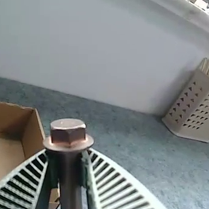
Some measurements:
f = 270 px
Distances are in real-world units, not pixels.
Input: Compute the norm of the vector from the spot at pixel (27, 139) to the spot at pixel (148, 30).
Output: Looks like 12.8 in.
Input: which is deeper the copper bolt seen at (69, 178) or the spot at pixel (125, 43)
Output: The spot at pixel (125, 43) is the farther one.
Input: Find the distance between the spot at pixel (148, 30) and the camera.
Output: The camera is 21.4 in from the spot at pixel (148, 30).
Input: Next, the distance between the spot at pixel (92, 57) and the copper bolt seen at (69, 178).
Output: approx 17.0 in
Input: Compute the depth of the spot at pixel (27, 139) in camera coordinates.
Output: Around 14.2 in.
